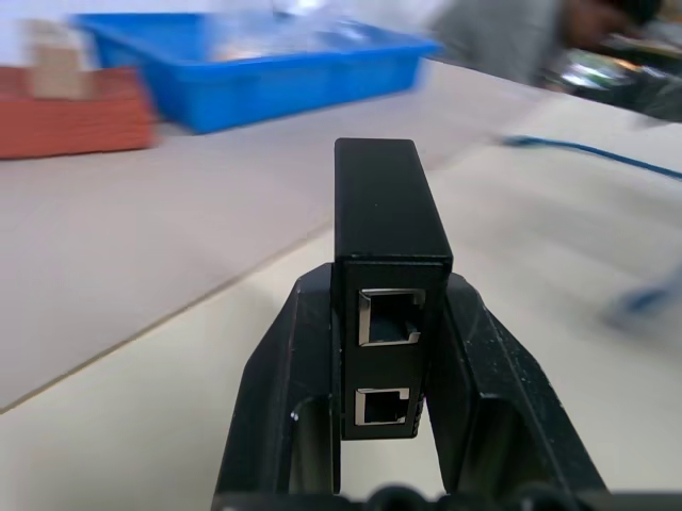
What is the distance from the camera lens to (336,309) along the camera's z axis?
0.241 ft

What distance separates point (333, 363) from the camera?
0.206ft

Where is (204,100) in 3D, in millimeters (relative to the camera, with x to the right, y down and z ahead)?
(-111, -129, 341)

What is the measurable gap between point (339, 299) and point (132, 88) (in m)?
0.33

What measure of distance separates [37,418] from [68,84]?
0.24m

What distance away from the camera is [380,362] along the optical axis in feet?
0.26

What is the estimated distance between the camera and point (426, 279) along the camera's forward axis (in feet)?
0.23

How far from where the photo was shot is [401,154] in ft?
0.31

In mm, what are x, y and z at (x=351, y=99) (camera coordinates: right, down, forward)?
(12, -175, 462)

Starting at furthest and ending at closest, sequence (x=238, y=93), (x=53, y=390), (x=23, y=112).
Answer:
(x=238, y=93) → (x=23, y=112) → (x=53, y=390)

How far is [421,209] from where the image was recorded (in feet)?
0.26

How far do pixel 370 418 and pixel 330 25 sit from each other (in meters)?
0.48

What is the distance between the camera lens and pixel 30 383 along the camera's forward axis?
15.1 centimetres

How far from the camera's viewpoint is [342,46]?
461 mm

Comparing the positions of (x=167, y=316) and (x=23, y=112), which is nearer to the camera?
(x=167, y=316)

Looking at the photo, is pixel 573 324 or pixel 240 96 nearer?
pixel 573 324

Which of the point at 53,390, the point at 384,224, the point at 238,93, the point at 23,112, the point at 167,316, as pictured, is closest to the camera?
the point at 384,224

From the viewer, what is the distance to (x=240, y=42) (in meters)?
0.41

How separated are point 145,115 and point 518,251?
282mm

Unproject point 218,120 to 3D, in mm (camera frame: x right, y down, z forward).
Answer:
(-104, -118, 361)

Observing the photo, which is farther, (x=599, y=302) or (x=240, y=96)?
(x=240, y=96)

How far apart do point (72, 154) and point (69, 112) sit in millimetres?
32

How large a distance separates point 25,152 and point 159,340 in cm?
21.3
